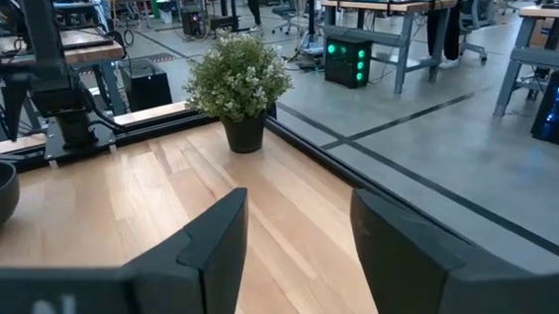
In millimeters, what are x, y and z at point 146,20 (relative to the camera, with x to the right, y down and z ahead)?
(-2204, -2276, 5187)

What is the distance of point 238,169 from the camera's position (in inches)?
22.56

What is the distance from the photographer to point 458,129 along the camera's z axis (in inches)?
100.50

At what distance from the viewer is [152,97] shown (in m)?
2.27

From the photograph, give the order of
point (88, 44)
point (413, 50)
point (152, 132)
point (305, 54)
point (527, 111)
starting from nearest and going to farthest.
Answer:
point (152, 132), point (88, 44), point (527, 111), point (413, 50), point (305, 54)

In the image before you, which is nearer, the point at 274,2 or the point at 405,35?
the point at 405,35

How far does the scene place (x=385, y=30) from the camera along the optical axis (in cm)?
351.3

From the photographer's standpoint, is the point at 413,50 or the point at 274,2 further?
the point at 274,2

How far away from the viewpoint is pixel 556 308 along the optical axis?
0.04m

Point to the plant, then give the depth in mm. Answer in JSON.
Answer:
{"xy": [240, 85], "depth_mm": 521}

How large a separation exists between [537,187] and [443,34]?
7.069 feet

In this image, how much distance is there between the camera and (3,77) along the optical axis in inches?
15.26

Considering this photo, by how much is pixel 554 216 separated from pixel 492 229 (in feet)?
1.21

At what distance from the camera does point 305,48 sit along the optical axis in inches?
173.06

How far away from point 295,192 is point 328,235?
108 millimetres

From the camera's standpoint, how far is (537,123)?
2.38 m

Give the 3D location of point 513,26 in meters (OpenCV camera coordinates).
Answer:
(3.824, -2.142, 5.285)

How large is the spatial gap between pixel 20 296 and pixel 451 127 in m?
2.92
